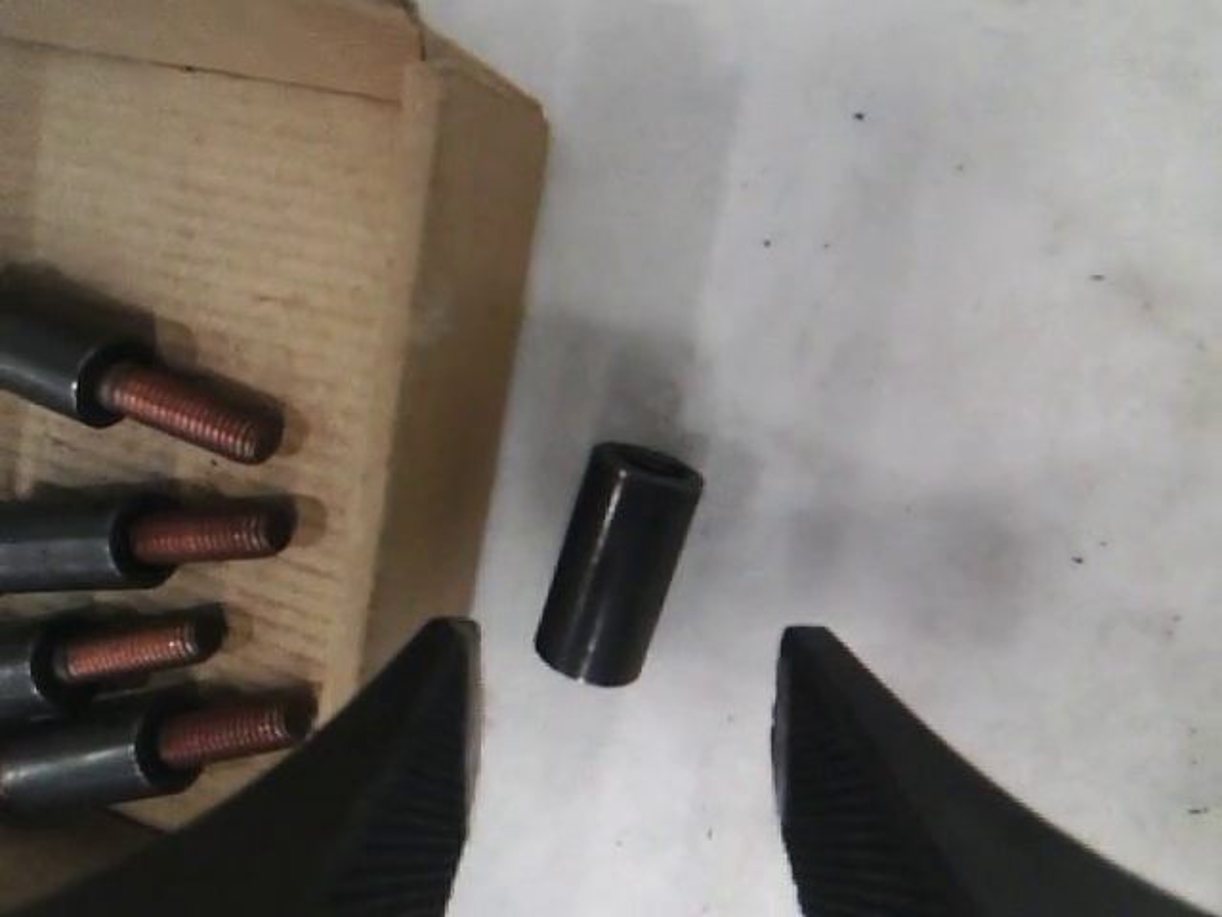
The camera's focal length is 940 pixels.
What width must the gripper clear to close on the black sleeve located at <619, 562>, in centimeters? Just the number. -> 1.7
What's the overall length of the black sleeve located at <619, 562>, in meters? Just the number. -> 0.036
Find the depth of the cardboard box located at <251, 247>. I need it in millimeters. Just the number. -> 166
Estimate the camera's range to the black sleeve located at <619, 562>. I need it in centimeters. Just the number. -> 13.9
